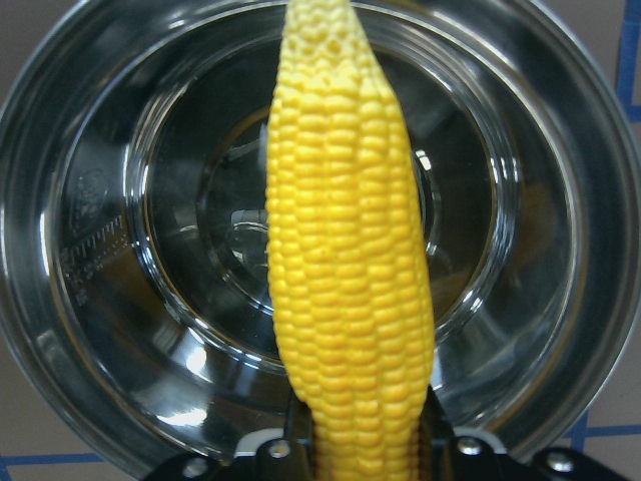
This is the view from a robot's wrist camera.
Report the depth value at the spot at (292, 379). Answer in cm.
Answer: 13.6
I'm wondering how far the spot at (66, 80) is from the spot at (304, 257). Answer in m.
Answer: 0.100
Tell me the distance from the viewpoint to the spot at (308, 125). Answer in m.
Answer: 0.117
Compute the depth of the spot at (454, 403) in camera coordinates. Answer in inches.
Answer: 8.8
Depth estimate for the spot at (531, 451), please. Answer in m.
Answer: 0.194
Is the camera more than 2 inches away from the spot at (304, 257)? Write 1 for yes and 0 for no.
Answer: 1
